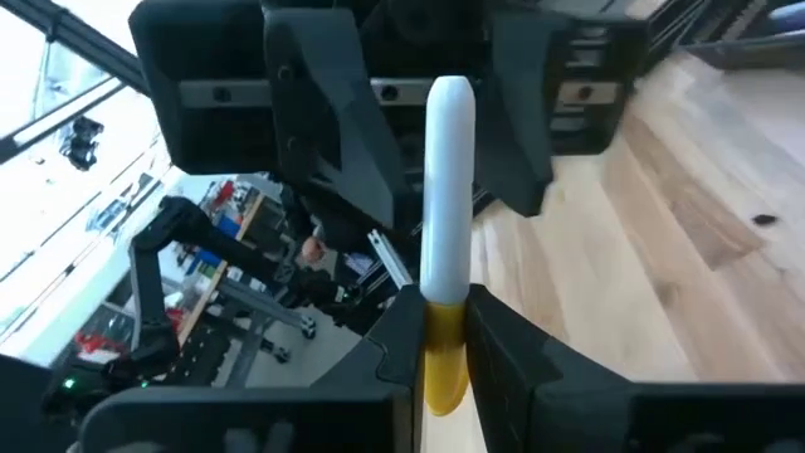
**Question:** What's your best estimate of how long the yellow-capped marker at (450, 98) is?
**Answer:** It comes to about 8.0 centimetres.

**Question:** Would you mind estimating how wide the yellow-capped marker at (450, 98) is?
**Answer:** Best guess: 1.1 centimetres.

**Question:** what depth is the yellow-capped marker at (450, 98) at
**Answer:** It's about 9.0 centimetres away.

